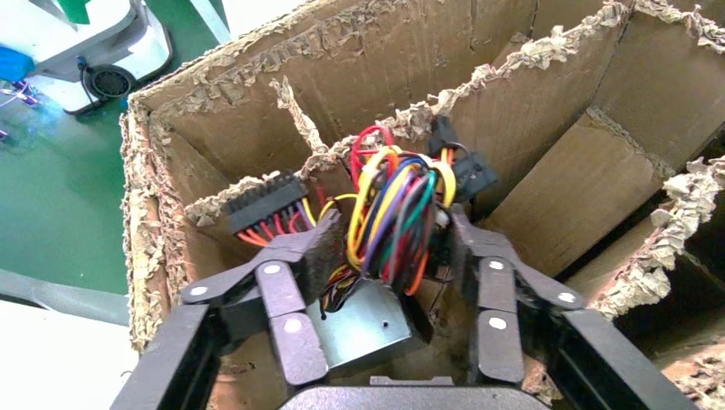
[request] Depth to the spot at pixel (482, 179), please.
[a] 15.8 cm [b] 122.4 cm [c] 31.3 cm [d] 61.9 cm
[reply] [a]
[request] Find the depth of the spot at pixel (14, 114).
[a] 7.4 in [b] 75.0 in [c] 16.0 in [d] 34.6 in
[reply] [b]
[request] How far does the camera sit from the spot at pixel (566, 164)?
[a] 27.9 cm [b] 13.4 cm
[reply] [a]
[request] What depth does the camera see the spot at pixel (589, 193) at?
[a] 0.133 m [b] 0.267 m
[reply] [b]
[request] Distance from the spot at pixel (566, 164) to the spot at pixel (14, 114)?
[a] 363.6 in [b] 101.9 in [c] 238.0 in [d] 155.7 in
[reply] [b]
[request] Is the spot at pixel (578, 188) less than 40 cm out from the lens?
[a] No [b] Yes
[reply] [b]
